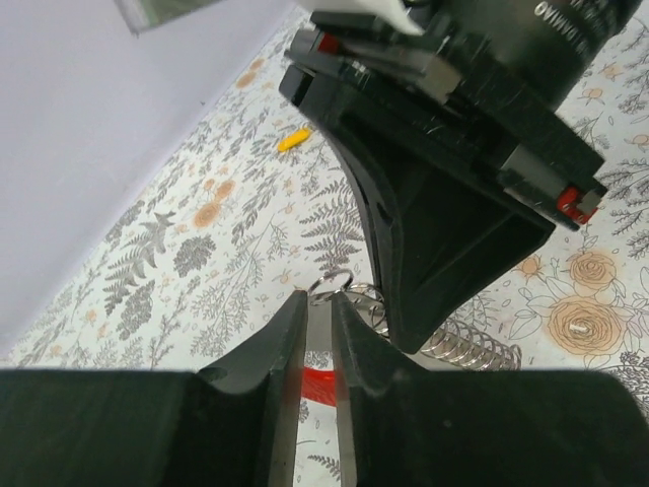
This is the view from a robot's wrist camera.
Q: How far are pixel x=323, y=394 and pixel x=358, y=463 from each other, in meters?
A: Somewhere around 0.155 meters.
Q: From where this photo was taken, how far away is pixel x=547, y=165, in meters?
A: Close to 0.112 meters.
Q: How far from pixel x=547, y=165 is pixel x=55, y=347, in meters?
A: ~0.565 meters
